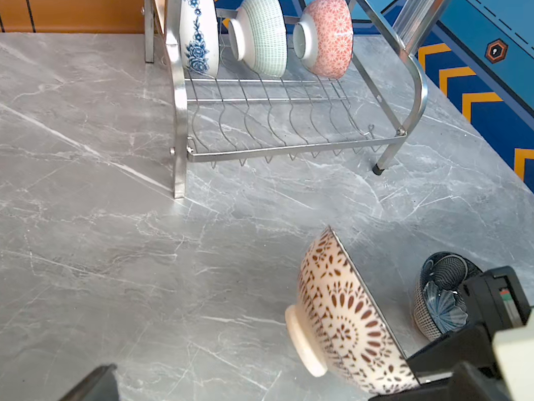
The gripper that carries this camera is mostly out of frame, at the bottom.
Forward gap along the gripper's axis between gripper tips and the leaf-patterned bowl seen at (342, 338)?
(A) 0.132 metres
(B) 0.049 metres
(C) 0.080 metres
(C) 0.080 metres
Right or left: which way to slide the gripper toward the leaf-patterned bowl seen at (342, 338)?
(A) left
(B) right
(B) right
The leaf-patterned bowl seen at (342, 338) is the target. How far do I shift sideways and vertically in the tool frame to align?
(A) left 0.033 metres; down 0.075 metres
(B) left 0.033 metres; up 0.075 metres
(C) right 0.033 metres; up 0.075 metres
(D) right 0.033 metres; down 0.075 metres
(D) right 0.033 metres; down 0.075 metres
